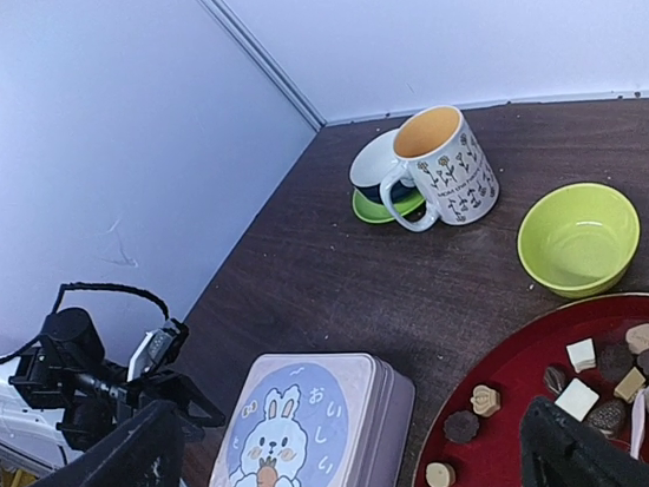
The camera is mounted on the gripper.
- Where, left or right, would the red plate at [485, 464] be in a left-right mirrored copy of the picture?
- Left.
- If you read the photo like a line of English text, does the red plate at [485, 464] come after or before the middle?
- After.
